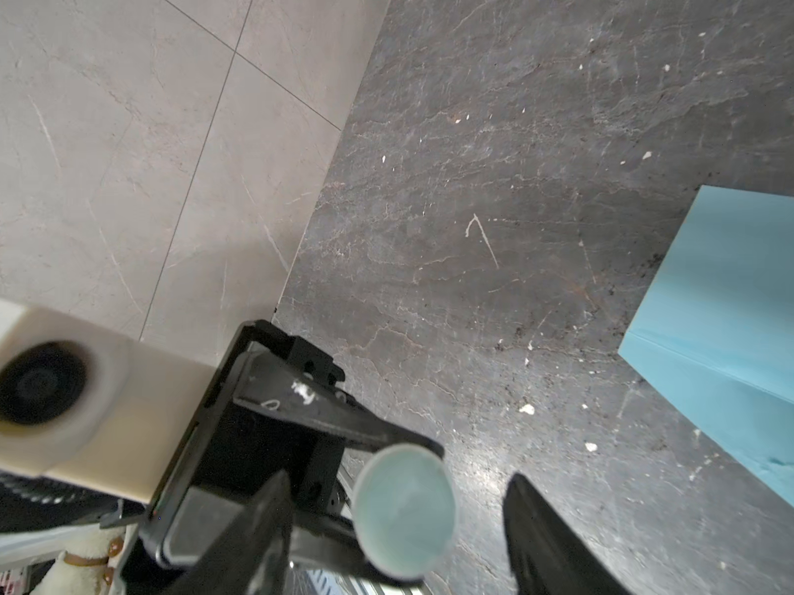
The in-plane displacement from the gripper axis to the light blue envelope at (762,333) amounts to 22.5 centimetres right and 2.3 centimetres down.
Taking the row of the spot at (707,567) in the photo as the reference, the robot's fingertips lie above it.
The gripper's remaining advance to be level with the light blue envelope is 10.9 centimetres.
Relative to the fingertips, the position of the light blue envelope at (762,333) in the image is higher.
